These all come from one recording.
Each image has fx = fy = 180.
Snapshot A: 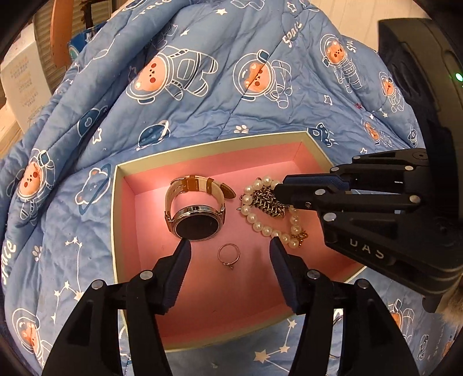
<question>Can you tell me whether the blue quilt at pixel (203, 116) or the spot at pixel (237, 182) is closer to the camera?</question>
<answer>spot at pixel (237, 182)</answer>
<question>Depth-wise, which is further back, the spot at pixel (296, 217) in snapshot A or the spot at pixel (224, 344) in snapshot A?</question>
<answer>spot at pixel (296, 217) in snapshot A</answer>
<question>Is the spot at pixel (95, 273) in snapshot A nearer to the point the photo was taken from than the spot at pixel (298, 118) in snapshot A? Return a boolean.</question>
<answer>True</answer>
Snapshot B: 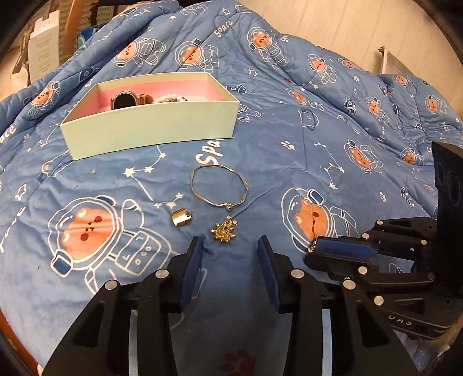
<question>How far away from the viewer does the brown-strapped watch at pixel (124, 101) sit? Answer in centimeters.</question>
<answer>18.8</answer>
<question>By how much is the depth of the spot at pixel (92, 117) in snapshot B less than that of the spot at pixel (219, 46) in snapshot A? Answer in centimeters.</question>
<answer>4.3</answer>
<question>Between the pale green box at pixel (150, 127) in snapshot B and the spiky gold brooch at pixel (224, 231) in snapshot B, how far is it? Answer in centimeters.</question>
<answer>12.6</answer>
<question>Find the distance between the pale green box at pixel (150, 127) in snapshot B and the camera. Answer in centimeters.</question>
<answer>15.8</answer>
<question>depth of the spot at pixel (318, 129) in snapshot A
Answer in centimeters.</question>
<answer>25.7</answer>
